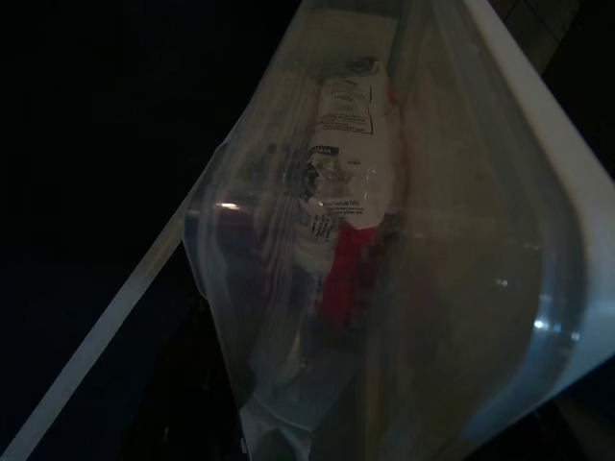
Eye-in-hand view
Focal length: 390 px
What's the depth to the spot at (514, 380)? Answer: 0.105 m
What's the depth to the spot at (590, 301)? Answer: 0.093 m
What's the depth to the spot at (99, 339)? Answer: 0.577 m
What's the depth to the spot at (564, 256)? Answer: 0.099 m
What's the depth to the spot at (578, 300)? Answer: 0.095 m
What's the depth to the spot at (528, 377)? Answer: 0.103 m
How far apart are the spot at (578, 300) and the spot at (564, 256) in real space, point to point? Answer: 0.011 m
